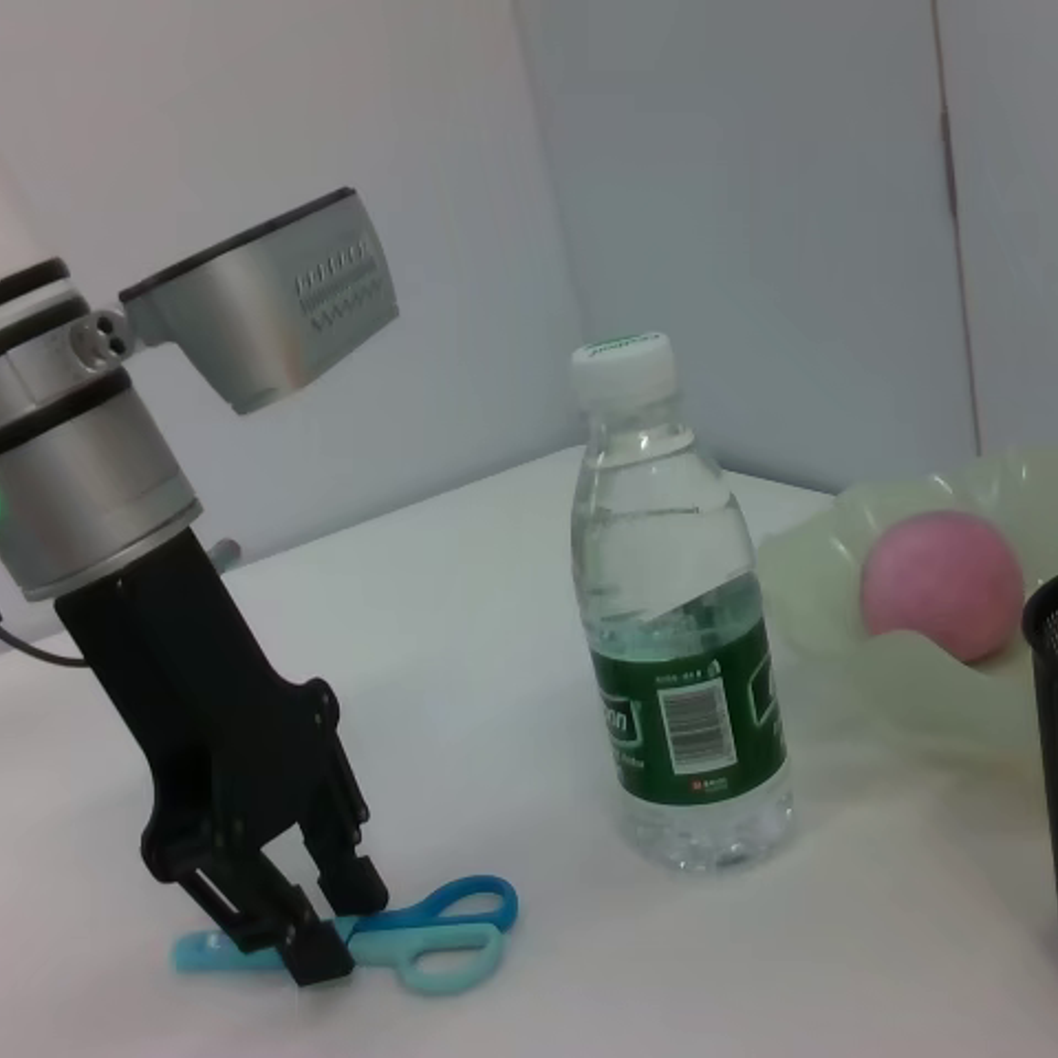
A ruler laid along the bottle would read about 180 mm.
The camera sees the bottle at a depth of 416 mm.
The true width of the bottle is 58 mm.
